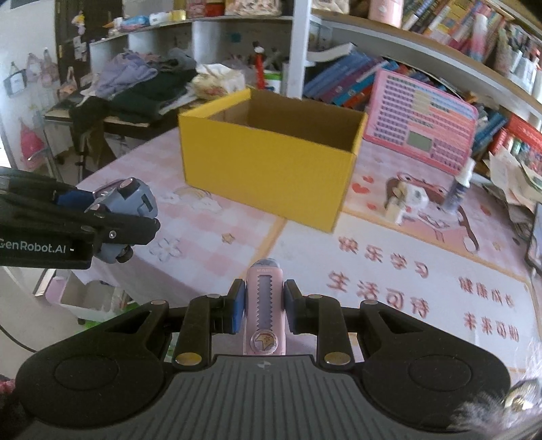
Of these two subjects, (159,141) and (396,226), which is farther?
(159,141)

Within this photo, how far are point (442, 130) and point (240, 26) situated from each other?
0.867 meters

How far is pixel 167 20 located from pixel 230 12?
315 mm

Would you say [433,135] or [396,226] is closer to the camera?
[396,226]

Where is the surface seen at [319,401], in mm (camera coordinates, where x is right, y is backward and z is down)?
(12, -42, 36)

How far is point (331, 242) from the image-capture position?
319 mm

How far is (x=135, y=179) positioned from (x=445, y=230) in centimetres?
45.6

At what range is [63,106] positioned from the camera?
2.666 ft

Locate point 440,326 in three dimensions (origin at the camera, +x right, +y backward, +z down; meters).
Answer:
(0.211, -0.227, 0.120)

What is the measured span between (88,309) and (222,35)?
3.990ft

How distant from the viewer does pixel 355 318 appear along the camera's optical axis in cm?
8.5

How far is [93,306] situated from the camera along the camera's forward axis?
0.848m

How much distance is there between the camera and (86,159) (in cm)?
109.2

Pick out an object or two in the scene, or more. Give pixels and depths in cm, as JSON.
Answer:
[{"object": "small cream toy", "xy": [408, 201], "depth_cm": 36.4}, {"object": "slim pink cutter", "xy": [263, 305], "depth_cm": 12.9}, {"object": "little bottle", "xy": [459, 188], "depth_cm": 35.6}, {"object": "bookshelf", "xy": [439, 47], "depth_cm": 40.4}, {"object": "pink keyboard toy", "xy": [420, 129], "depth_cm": 53.8}]

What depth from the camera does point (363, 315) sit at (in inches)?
3.21

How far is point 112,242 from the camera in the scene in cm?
12.9

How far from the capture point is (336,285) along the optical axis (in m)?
0.270

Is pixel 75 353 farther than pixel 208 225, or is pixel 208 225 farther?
pixel 208 225
